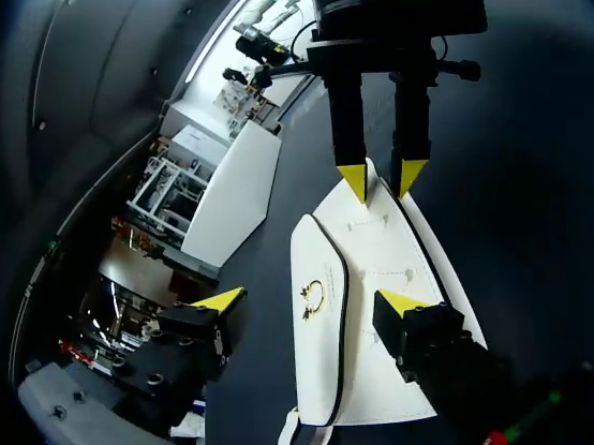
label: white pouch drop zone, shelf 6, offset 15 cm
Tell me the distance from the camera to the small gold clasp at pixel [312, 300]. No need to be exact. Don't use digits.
Eighteen centimetres
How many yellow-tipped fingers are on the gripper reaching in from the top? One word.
Two
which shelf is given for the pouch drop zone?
Shelf 6
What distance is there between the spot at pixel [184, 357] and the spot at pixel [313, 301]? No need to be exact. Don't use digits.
Thirteen centimetres
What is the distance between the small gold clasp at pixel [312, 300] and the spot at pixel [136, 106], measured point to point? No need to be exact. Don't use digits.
Five hundred forty-nine centimetres
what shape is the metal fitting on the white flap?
It's a curved, ring-like shape.
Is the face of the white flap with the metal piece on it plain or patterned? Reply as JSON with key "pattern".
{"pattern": "plain"}
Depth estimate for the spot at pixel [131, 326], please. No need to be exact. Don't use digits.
Three hundred twenty-nine centimetres
